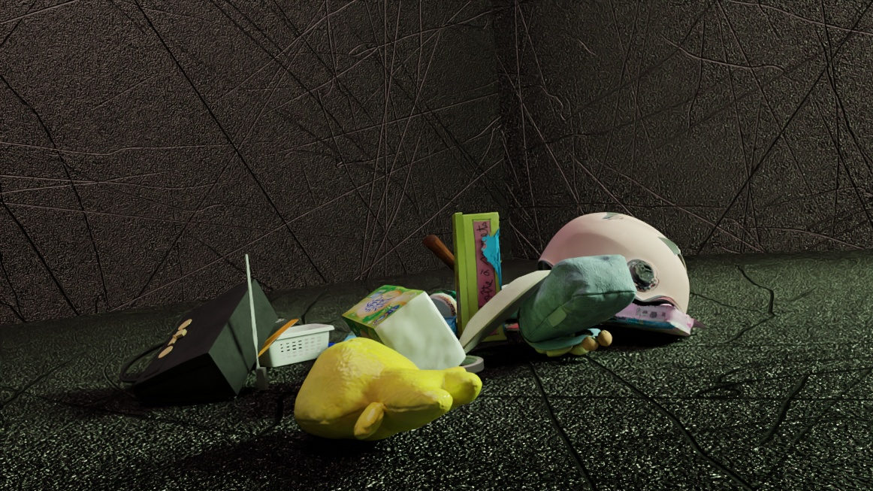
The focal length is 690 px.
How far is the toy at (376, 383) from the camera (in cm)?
63.9
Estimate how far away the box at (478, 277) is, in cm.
119.1
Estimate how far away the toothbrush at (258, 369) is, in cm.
89.8
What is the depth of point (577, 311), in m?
0.890
